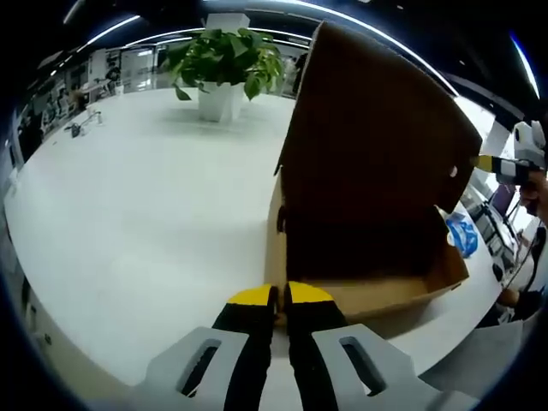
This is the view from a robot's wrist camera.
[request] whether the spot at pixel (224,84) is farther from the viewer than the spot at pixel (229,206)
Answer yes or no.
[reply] yes
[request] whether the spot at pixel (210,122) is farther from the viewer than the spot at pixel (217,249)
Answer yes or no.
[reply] yes
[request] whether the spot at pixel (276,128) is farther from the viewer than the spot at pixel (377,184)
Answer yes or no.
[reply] yes
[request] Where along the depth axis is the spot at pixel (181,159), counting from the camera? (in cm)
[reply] 31.9 cm
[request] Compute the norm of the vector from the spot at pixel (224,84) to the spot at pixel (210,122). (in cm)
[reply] 12.8 cm
